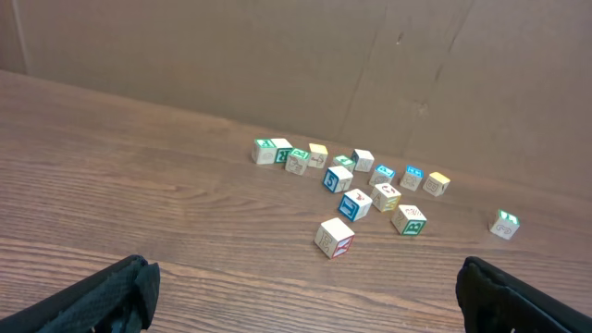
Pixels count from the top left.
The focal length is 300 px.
Report the distance the teal-faced cube at <299, 156> lies ahead of the fingertips along the gripper's heading. Answer in a sentence.
Depth-wise, along the approach, the teal-faced cube at <299, 156> lies in front of the fingers by 36.7 cm.

Report the distance the wooden cube at <408, 220> lies ahead of the fingertips along the gripper's heading. Answer in a sentence.
Depth-wise, along the approach, the wooden cube at <408, 220> lies in front of the fingers by 26.3 cm.

Report the distance the small cube at <334, 239> lies ahead of the fingertips along the gripper's heading. Answer in a sentence.
Depth-wise, along the approach, the small cube at <334, 239> lies in front of the fingers by 19.5 cm.

how far is the wooden cube at <408, 220> off the gripper centerline, left or right? Answer in a sentence.
The lateral offset of the wooden cube at <408, 220> from the gripper fingertips is 15.1 cm right.

The teal-faced cube at <299, 156> sideways from the fingers: how far? Answer in a sentence.
For the fingers to line up with the teal-faced cube at <299, 156>, the hand should shift 0.4 cm right.

In this wrist-cam shot, is the small cube at <334, 239> right of the fingers?
Yep

